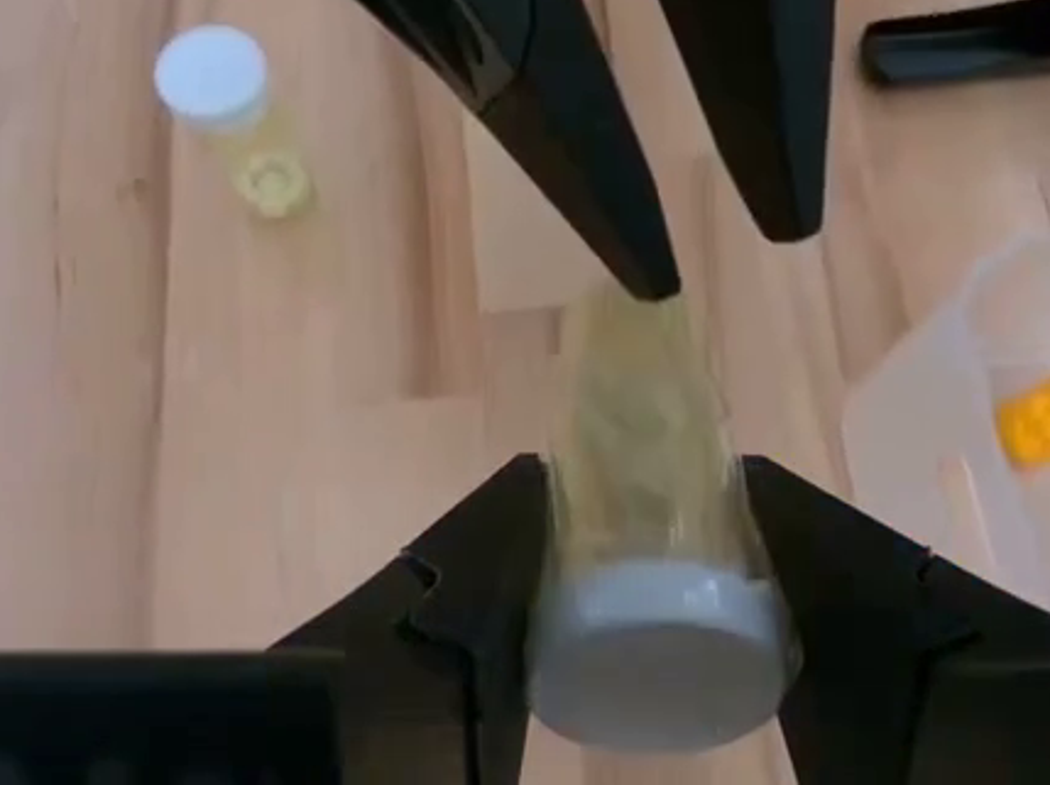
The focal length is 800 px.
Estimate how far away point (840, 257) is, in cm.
26.1
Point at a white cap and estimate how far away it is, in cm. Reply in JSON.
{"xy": [659, 646], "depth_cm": 7.0}
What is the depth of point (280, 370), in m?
0.232
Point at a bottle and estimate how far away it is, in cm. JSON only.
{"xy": [214, 67], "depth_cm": 19.1}
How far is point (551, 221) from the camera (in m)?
0.255
